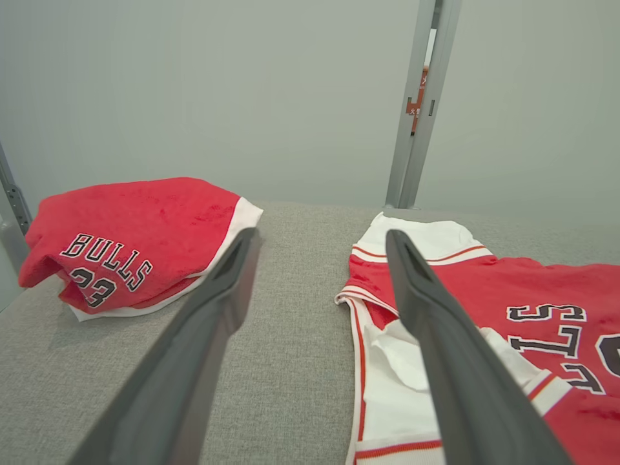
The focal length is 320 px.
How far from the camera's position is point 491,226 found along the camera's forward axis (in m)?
0.45

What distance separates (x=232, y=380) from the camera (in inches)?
8.90

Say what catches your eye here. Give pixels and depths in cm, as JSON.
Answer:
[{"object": "post", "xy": [423, 96], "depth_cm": 68.0}]

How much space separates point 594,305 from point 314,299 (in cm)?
25.9

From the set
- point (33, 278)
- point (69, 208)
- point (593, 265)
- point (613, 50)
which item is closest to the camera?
point (33, 278)

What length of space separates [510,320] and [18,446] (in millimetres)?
364

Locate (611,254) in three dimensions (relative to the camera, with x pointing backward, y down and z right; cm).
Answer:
(-39.6, 2.9, 39.7)

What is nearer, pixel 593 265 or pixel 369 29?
pixel 593 265

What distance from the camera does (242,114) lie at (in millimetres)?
704

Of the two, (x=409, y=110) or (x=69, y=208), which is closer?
(x=69, y=208)

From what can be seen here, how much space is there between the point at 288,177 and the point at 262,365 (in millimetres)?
591

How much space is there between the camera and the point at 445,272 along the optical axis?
1.060 ft

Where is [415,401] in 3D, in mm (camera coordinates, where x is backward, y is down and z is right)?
(-207, 111, 69)

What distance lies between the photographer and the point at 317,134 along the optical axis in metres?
0.72

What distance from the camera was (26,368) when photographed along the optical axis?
0.23 metres

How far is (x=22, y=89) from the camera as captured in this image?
2.239ft

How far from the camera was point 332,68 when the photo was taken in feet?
2.14

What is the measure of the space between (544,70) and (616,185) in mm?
378
